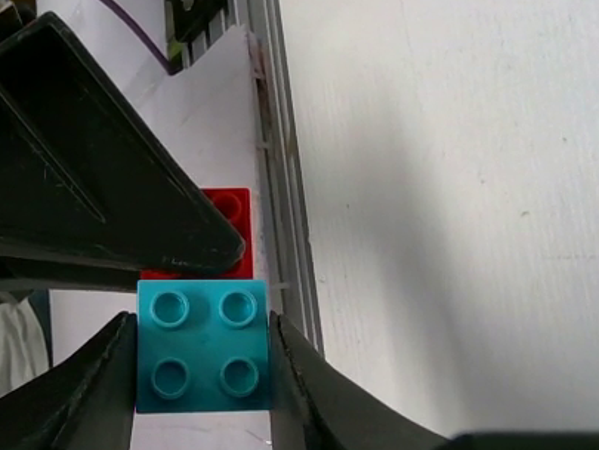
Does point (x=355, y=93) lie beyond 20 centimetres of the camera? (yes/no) yes
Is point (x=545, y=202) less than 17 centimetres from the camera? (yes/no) no
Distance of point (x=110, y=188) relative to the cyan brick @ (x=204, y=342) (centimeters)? 5 centimetres
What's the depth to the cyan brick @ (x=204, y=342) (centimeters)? 13 centimetres
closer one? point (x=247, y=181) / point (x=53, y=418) point (x=53, y=418)
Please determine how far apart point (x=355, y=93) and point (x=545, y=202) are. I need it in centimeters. 12 centimetres
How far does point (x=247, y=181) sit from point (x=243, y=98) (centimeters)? 6 centimetres
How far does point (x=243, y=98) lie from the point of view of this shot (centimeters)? 40 centimetres
